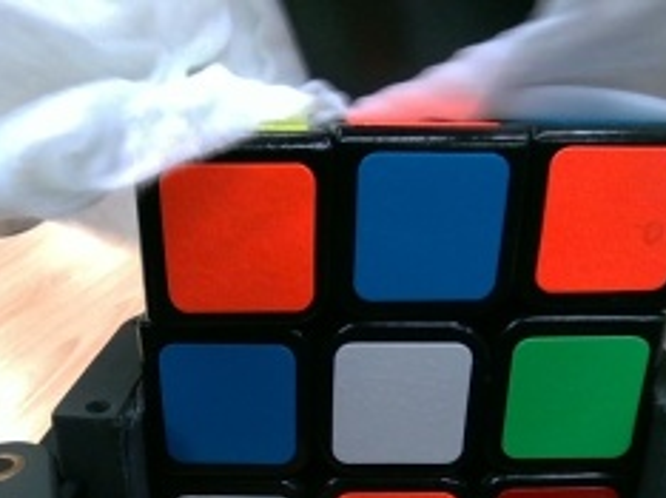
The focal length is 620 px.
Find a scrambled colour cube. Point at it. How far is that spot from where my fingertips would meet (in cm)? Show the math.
Where the fingertips would meet: pixel (361, 352), depth ~ 11.2 cm
Scrambled colour cube: pixel (408, 379), depth ~ 7.5 cm
Forward = object depth - fingertip depth = 7.5 - 11.2 = -3.7 cm
Right of the fingertips ~ 0.2 cm
Down from the fingertips ~ 0.3 cm
Total distance = sqrt(forward**2 + right**2 + down**2) = sqrt((-3.7)**2 + 0.2**2 + 0.3**2) = 3.7 cm
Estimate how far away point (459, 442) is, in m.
0.078
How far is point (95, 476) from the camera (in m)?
0.072
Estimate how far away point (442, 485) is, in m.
0.080
